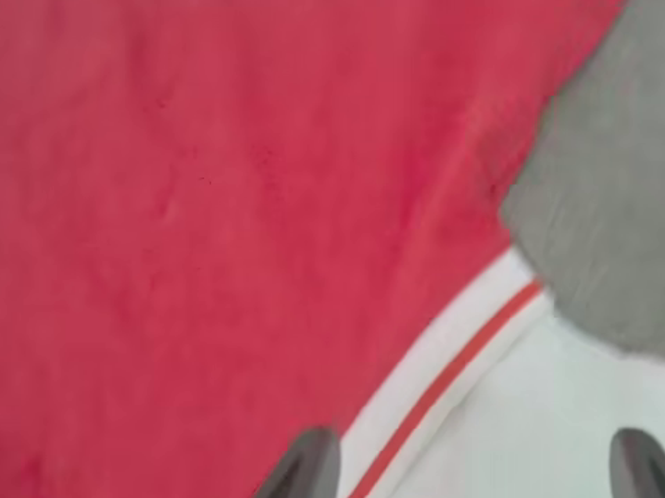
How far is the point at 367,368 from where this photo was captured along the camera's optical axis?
6.91 inches

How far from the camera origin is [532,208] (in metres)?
0.177

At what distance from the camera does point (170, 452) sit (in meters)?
0.188

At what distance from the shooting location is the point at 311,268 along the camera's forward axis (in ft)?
0.629

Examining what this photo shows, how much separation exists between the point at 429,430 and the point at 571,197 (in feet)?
0.233

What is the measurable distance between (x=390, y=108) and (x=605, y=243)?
0.236ft

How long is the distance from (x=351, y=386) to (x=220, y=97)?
9.6 centimetres

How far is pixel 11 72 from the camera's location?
235 mm

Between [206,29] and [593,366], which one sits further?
[206,29]

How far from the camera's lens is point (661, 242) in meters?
0.164

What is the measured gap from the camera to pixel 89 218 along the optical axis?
0.216 m

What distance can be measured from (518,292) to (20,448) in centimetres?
14.0

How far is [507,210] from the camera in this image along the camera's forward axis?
0.181 meters

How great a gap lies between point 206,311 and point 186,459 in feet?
0.132

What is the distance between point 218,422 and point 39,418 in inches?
1.97

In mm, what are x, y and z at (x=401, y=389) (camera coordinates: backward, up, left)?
(-168, -35, -17)

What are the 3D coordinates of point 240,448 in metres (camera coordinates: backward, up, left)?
(-0.182, -0.053, 0.024)

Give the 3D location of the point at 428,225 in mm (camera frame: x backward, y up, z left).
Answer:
(-182, 6, -25)

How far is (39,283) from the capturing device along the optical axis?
0.699 feet
